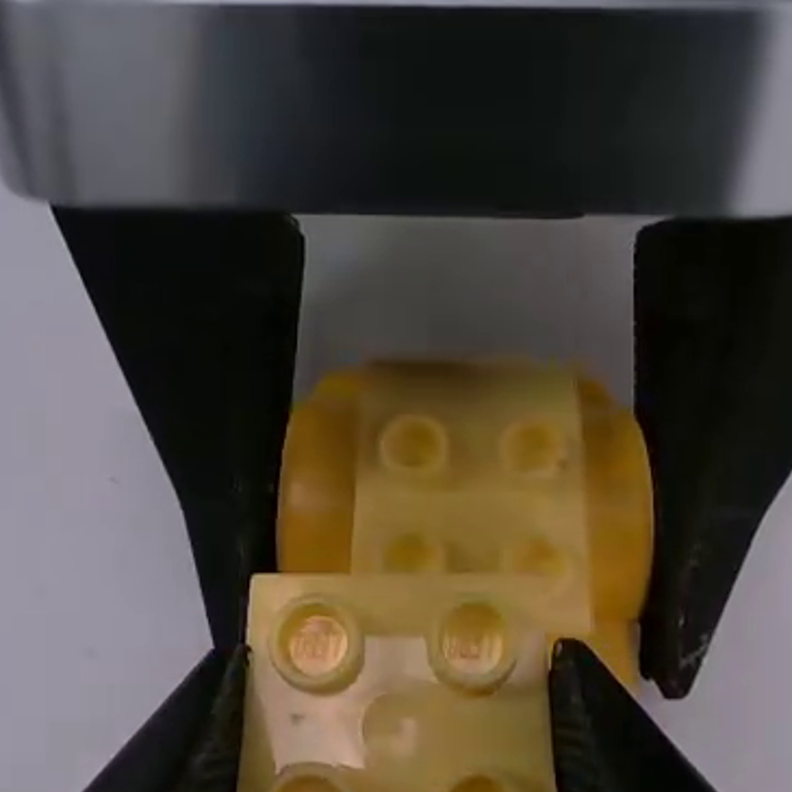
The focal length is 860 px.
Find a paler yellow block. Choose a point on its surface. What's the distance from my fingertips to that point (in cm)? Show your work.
Where the fingertips would meet: pixel (401, 693), depth: about 9.5 cm
Paler yellow block: pixel (396, 771), depth: about 8.5 cm
Forward = object depth - fingertip depth = 8.5 - 9.5 = -1.0 cm
Right of the fingertips: about -0.1 cm
Down from the fingertips: about 0.4 cm
Distance = sqrt(forward^2 + right^2 + down^2) = sqrt((-1.0)^2 + (-0.1)^2 + 0.4^2) = 1.1 cm
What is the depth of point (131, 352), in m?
0.104
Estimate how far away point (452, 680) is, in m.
0.088
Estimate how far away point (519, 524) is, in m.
0.109
